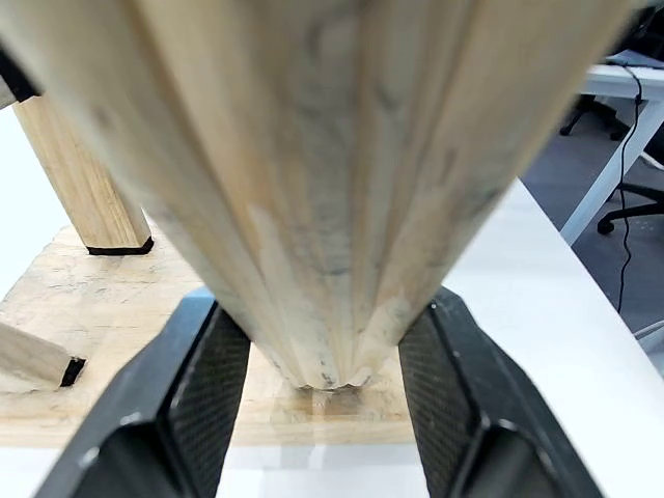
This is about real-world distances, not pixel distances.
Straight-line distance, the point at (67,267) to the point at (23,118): 91 mm.
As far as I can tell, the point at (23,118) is 157 mm from the camera.
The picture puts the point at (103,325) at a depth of 173 mm.
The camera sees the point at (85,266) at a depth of 204 mm.
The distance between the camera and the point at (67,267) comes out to 204 mm.
